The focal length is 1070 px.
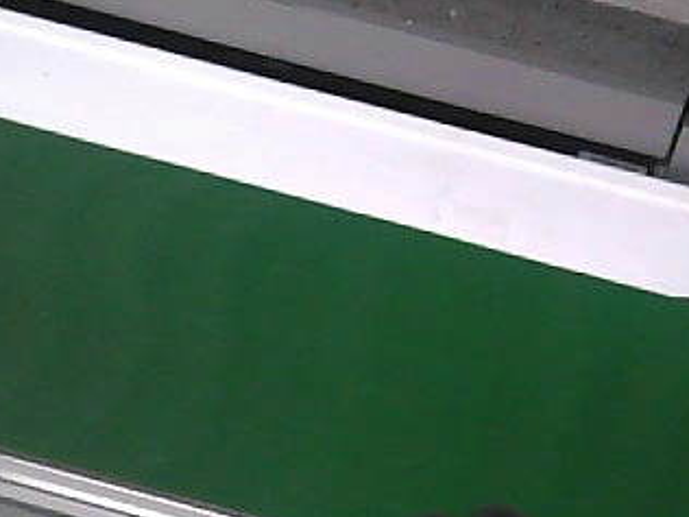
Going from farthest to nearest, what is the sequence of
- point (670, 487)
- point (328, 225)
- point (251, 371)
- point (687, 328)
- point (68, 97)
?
point (68, 97), point (328, 225), point (687, 328), point (251, 371), point (670, 487)

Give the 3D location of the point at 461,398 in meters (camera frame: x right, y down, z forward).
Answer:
(0.038, 0.046, 0.351)

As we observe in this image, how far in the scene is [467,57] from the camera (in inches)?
22.71

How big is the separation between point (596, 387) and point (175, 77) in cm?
33.5

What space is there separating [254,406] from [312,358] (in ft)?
0.095

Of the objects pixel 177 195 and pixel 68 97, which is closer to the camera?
pixel 177 195

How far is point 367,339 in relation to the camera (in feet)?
1.205

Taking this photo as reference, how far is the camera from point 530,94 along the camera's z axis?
0.579 metres

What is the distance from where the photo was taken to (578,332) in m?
0.378

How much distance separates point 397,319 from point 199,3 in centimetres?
29.5

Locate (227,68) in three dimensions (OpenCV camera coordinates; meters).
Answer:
(-0.065, -0.106, 0.622)

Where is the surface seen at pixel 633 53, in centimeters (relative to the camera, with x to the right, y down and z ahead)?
(14.6, -10.4, 53.6)

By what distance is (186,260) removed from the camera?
1.279ft

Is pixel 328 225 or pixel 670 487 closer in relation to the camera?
pixel 670 487

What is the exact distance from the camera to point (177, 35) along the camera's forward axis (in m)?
0.625

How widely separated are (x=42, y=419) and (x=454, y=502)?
0.125 m

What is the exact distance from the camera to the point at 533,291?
0.393 m

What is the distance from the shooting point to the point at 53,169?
0.421m

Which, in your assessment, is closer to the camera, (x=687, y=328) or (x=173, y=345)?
(x=173, y=345)

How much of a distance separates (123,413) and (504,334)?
13.1 centimetres

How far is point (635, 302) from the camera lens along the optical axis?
39.3 centimetres

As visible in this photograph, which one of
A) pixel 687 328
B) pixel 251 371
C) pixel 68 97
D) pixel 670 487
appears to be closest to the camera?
pixel 670 487

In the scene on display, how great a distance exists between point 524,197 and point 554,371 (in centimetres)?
20.4
